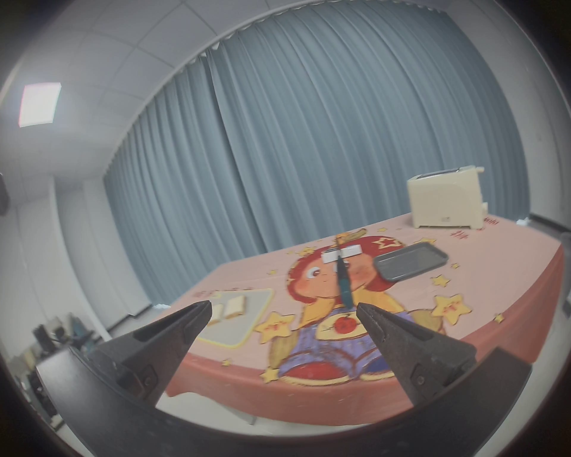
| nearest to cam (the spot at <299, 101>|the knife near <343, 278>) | The knife near <343, 278> |
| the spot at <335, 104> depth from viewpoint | 903 millimetres |
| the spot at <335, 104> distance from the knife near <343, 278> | 1211 millimetres |
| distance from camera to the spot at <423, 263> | 257 millimetres |
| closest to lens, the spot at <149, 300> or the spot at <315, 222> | The spot at <315, 222> |
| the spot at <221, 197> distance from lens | 1314 millimetres |
